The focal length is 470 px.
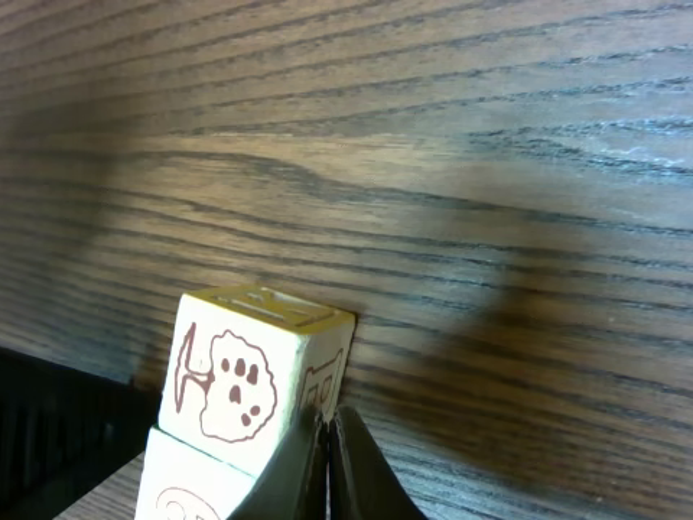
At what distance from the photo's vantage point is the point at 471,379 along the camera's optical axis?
0.104m

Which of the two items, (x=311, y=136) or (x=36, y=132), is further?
(x=36, y=132)

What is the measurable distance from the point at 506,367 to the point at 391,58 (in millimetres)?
74

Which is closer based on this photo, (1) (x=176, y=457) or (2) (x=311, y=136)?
(1) (x=176, y=457)

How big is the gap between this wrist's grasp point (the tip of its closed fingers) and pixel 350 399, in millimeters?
20

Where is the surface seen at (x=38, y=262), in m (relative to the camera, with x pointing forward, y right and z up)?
(0.152, -0.104, -0.001)

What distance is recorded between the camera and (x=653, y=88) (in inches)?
3.61

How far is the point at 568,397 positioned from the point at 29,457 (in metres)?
0.118

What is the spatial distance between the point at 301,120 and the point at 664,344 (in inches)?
3.64

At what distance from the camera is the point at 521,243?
0.329 feet

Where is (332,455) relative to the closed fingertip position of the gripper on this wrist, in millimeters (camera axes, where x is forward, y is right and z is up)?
(-13, 2, 0)

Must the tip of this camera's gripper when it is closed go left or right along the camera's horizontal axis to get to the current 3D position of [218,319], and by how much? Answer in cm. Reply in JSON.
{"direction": "left", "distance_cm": 2.1}

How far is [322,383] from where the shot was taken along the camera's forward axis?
101mm

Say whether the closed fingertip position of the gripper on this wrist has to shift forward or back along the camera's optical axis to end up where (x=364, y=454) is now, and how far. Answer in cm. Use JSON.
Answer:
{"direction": "back", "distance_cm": 2.4}

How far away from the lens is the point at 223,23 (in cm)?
12.5

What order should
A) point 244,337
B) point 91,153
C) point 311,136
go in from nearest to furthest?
point 244,337 → point 311,136 → point 91,153

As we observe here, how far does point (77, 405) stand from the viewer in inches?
4.36

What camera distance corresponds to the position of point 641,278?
93mm

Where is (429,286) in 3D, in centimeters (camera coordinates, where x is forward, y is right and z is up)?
(10.7, 1.9, -0.6)

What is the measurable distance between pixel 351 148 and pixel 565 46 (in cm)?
4.9

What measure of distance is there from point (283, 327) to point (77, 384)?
0.197 feet

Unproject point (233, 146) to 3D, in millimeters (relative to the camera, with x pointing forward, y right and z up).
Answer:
(125, -31, 31)

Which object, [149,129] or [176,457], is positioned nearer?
[176,457]

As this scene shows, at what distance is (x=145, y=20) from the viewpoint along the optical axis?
0.441 ft

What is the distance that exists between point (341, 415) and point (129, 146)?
0.339 ft

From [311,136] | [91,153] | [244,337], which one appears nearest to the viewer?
[244,337]

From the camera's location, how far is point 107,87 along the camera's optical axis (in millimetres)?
140
